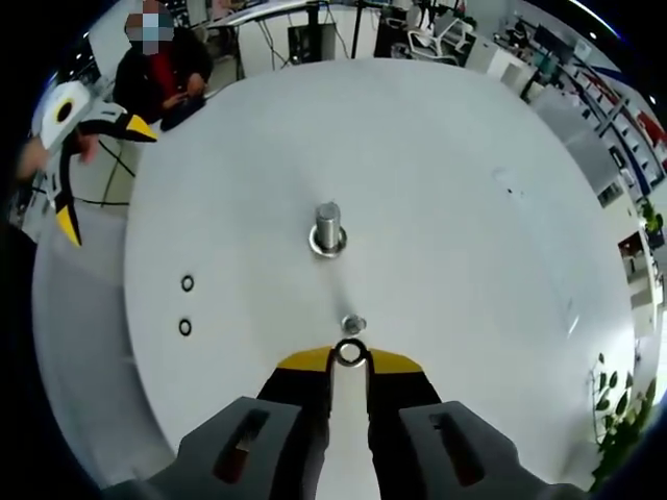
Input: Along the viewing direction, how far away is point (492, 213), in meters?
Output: roughly 0.25m
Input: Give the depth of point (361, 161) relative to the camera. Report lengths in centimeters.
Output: roughly 26cm
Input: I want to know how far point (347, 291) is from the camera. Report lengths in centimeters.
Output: roughly 20cm
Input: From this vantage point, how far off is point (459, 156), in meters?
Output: roughly 0.28m
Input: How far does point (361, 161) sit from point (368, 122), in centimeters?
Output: roughly 9cm
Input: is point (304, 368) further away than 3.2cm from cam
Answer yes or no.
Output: yes
